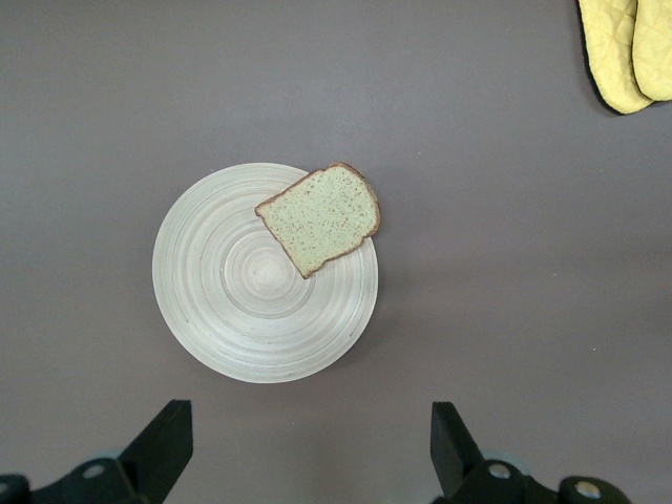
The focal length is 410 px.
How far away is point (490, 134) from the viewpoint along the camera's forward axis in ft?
1.774

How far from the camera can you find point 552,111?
1.756 feet

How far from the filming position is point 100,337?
593mm

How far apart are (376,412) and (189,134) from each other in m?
0.477

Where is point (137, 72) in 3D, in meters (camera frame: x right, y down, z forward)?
(-0.266, -0.242, 0.531)

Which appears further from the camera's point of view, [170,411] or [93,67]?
[93,67]

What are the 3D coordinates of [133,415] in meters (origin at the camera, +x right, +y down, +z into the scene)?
(-0.312, 0.241, 0.613)

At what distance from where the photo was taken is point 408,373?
59.8 cm

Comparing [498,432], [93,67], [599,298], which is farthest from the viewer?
[498,432]

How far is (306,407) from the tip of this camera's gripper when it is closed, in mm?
476

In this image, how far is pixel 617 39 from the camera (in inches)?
19.74

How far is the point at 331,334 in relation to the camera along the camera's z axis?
22.12 inches

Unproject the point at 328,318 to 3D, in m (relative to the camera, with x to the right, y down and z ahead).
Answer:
(-0.015, 0.086, 0.565)

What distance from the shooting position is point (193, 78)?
1.745 feet

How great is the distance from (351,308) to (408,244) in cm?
12.0

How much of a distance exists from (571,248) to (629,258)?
0.083 metres

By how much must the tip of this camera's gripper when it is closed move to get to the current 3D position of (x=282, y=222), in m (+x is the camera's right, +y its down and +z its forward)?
(-0.062, -0.107, 0.362)

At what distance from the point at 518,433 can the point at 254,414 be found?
0.400 m

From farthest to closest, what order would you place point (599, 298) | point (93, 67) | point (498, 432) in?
1. point (498, 432)
2. point (599, 298)
3. point (93, 67)

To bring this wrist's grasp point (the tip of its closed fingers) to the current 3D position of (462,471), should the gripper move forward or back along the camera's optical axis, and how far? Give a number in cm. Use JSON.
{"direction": "back", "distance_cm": 5.1}

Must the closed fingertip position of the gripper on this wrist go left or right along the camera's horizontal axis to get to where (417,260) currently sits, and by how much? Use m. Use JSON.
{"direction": "right", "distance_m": 0.120}

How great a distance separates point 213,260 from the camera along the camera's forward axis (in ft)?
1.841

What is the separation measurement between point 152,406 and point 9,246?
0.306 m

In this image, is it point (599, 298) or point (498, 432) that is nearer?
point (599, 298)

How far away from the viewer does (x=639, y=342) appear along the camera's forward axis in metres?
0.586

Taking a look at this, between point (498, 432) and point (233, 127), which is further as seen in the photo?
point (498, 432)

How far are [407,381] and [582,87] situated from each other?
0.467m
